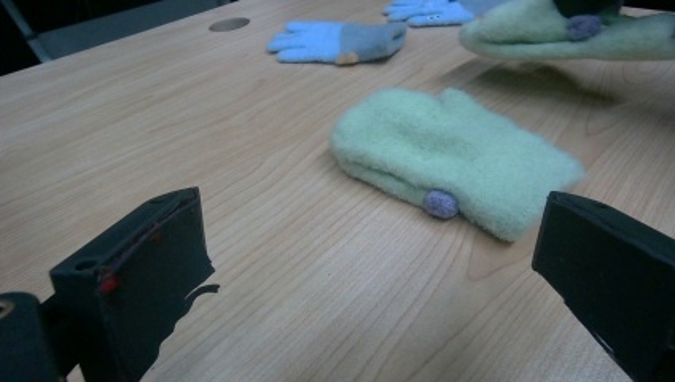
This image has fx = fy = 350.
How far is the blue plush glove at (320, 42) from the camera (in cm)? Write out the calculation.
True size ~ 12.8 cm
Edges: (269, 41), (402, 44)
Apparent size = sqrt((402 - 269)**2 + (44 - 41)**2) = 133 px
Distance = focal length * true size / apparent size = 350 * 12.8 / 133 = 33.7 cm
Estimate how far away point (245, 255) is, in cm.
15.7
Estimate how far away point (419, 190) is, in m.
0.16
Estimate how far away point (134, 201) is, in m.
0.19
